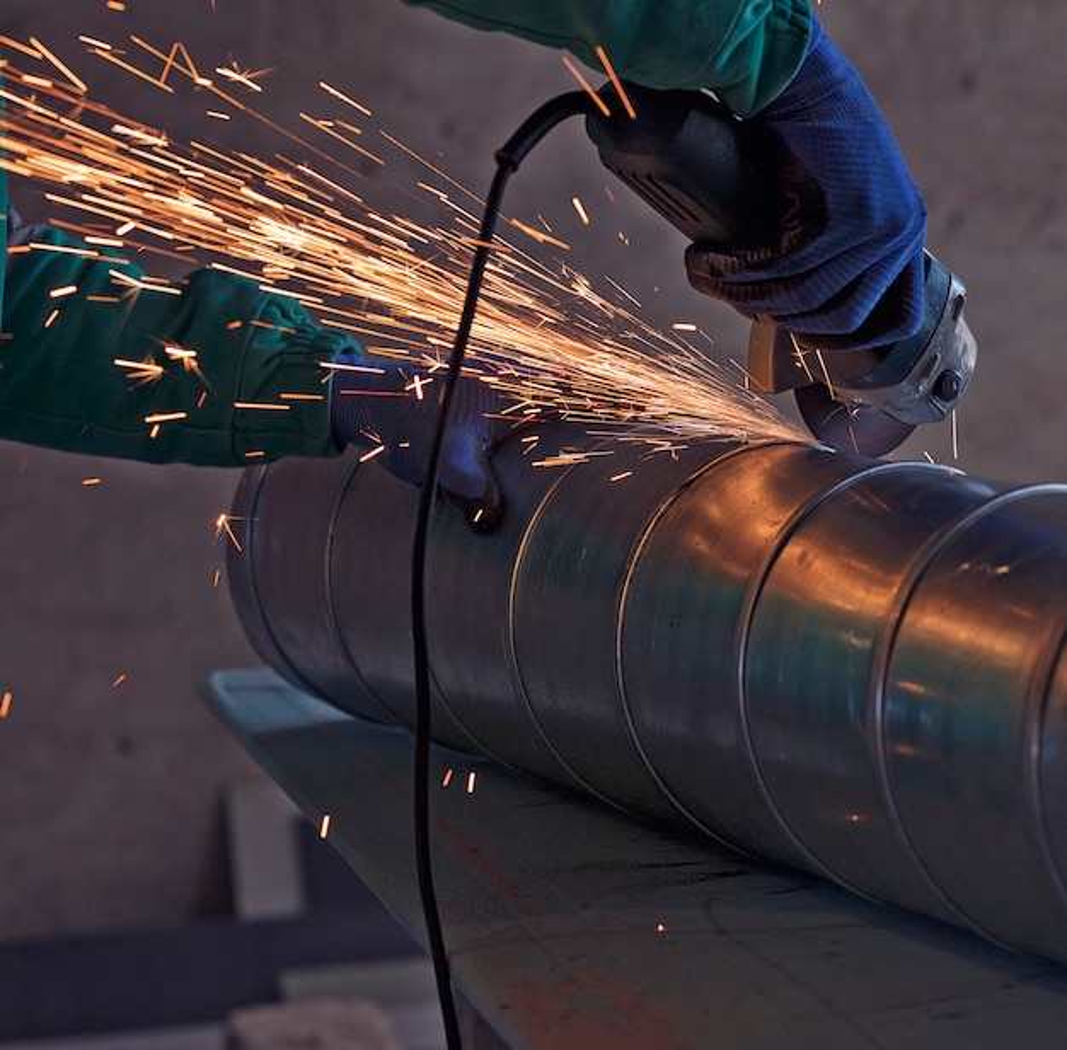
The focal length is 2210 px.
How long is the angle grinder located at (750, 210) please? 0.26 metres
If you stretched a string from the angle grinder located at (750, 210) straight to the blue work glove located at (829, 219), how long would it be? 0.05 metres
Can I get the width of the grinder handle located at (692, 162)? 0.07 metres
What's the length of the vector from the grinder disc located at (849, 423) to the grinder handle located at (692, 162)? 0.34 metres
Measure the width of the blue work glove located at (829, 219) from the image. 0.13 metres
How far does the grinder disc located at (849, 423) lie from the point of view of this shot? 1.46 metres
